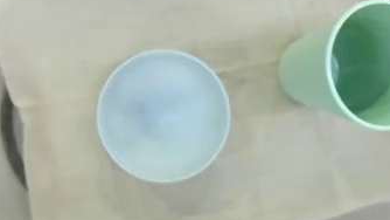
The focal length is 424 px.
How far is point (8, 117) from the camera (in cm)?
39.0
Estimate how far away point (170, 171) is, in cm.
39.2
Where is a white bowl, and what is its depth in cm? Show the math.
Location: (163, 115)
Opposite edges: (97, 116), (230, 116)
Size in the image = 230 − 97 = 133 px
Physical size ≈ 12.5 cm
Distance = focal length × physical size / size in the image = 424 × 12.5 / 133 = 39.8 cm
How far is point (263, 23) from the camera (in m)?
0.423
